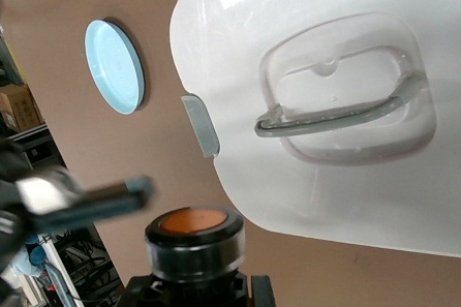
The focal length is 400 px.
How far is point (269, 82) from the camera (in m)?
0.316
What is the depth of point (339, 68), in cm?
26.5
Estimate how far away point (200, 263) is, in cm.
12.8
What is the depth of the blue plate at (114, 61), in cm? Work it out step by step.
Actual size ~ 18.2 cm
Edge pixels: (100, 21), (130, 112)
Size in the image = sqrt((130 - 100)**2 + (112 - 21)**2) = 96 px
Depth = focal length * actual size / size in the image = 400 * 18.2 / 96 = 75.8 cm
